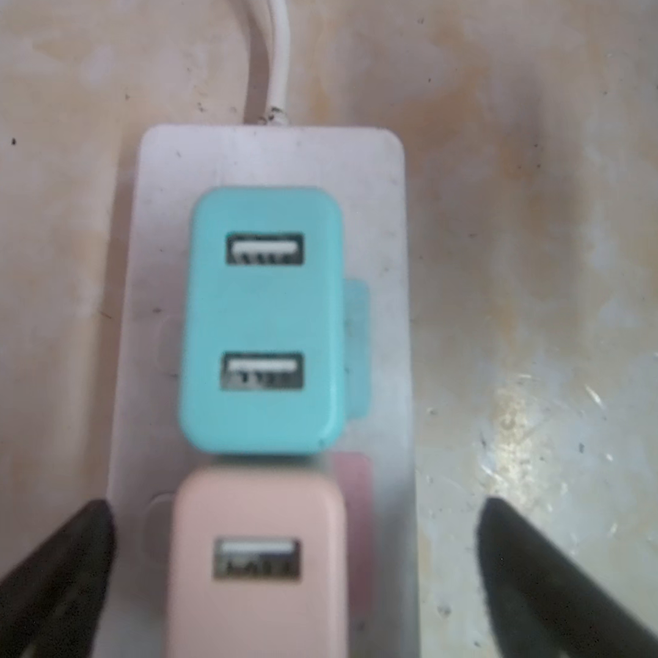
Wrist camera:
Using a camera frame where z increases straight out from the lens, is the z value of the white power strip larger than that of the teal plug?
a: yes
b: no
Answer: a
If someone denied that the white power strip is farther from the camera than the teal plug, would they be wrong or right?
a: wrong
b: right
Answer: a
